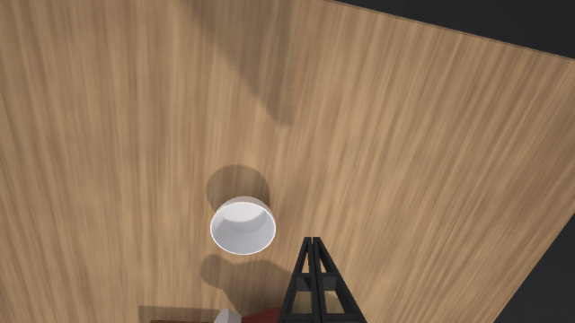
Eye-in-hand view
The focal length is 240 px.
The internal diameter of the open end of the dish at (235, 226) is 4.8 cm.
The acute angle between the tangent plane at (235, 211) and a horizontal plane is 0 deg.
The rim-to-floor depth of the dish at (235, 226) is 1.8 cm.
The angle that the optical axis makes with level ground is 67 deg.
